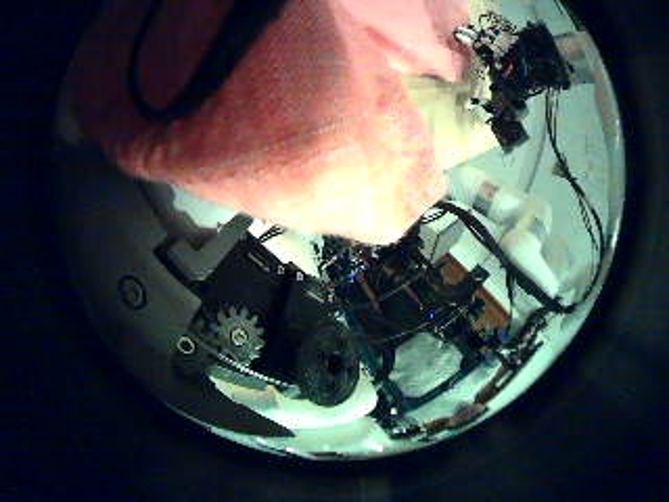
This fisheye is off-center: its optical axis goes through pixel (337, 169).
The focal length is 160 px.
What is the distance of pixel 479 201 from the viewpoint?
280mm

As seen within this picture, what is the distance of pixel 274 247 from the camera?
221 mm

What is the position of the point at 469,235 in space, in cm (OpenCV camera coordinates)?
(118.6, 59.1, 107.8)

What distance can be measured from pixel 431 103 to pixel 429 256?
4.244 feet

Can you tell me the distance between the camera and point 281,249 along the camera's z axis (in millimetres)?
219

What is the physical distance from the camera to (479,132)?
331 mm

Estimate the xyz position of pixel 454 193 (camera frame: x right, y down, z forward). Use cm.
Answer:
(31.5, 6.5, 35.9)

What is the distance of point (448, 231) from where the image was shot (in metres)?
0.926

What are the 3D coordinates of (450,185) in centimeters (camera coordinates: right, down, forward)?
(30.0, 4.2, 36.0)

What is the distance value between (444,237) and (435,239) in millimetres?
74

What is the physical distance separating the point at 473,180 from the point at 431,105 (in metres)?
0.223

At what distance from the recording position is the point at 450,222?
3.117ft

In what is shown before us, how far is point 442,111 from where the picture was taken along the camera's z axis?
0.253 meters

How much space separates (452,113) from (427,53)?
0.445 ft

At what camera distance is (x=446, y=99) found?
0.806ft

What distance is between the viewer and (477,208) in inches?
11.26
